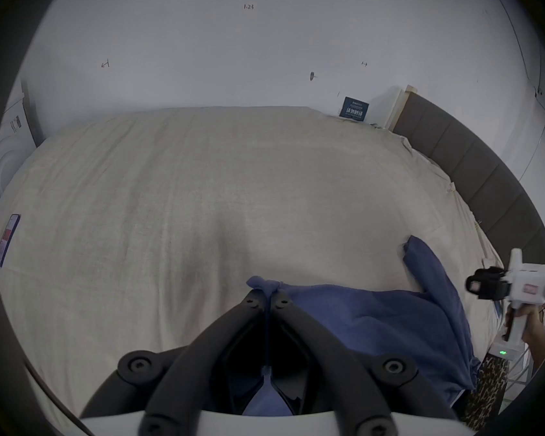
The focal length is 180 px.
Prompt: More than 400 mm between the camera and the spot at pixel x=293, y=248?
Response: No.

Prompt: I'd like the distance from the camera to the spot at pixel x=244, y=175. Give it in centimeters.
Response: 37.0 cm.

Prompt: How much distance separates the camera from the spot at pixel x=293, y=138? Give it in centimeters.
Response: 52.3 cm.

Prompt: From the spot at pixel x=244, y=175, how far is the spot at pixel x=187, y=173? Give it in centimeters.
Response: 12.1 cm.

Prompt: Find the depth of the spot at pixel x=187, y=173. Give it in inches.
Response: 13.6 in.

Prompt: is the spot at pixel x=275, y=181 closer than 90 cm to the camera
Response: Yes.

